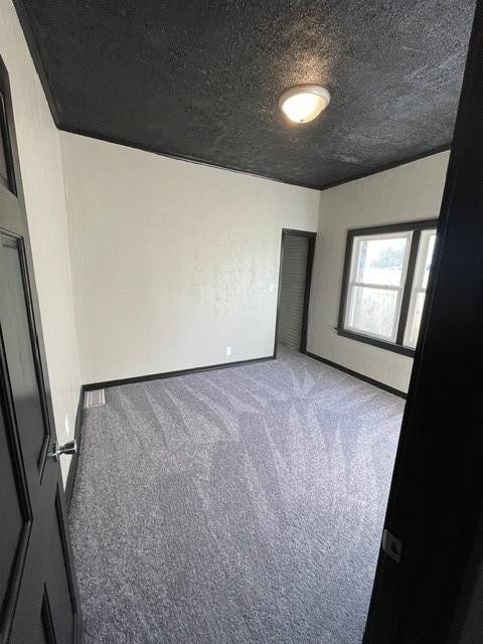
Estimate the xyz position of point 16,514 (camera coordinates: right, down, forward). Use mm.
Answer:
(-477, 409, 587)

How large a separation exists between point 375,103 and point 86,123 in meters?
2.45

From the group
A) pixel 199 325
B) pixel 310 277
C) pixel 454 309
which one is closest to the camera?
pixel 454 309

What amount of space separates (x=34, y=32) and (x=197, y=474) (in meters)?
2.87

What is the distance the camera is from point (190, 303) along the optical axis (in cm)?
356

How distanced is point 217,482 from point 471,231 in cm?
204

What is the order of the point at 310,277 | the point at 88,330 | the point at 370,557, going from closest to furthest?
1. the point at 370,557
2. the point at 88,330
3. the point at 310,277

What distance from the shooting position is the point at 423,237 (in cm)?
307

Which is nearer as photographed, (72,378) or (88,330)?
(72,378)

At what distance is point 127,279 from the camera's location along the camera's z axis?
10.3 ft

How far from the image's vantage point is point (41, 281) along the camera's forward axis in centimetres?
160

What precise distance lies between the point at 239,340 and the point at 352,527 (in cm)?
268

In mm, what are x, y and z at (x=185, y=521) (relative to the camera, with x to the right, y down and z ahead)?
(-329, 1178, 1631)

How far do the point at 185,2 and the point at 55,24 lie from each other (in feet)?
2.41

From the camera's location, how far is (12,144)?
2.51 ft

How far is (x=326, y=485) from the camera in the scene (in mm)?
1974

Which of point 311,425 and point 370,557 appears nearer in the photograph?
point 370,557

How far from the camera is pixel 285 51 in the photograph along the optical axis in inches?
63.4

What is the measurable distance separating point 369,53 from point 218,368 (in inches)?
134

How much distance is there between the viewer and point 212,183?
3.42 meters

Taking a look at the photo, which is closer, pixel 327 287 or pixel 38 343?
pixel 38 343

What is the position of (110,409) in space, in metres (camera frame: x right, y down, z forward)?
(-1.33, 0.88, 2.80)

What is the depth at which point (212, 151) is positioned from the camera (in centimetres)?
300
